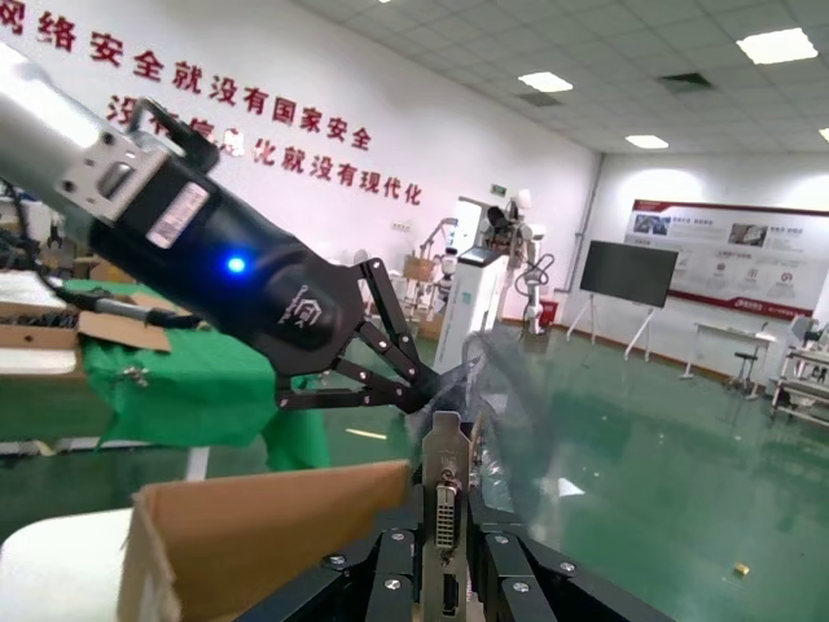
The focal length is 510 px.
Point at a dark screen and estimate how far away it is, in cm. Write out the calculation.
Pixel: (624, 275)
Edges: (580, 286), (662, 307)
Size in pixels = √((662 − 580)² + (307 − 286)²) = 85 px
Actual size ≈ 118.5 cm
Distance from the camera = focal length × actual size ÷ size in pixels = 510 × 118.5 ÷ 85 = 711.0 cm
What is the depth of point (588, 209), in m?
7.923
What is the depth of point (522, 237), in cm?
349.1
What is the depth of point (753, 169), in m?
6.369
